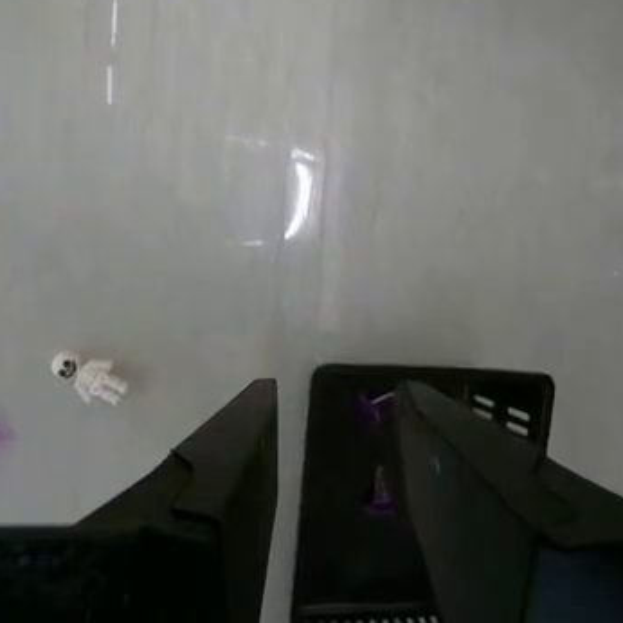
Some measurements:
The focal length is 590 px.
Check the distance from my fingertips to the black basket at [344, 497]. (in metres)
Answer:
0.206
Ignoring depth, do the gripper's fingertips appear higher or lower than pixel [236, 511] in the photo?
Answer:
higher
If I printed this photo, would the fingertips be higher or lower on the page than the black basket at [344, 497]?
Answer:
higher
